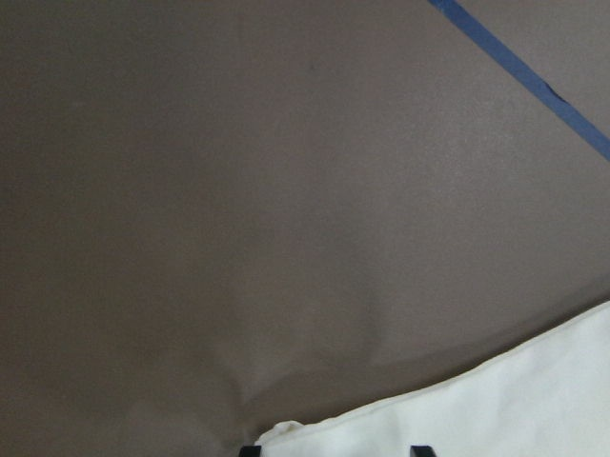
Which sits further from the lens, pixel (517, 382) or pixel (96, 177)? Pixel (517, 382).
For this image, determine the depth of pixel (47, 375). 153 mm.
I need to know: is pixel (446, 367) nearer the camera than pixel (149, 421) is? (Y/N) N.
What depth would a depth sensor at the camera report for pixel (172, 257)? 167 mm.
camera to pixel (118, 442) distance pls 158 mm.
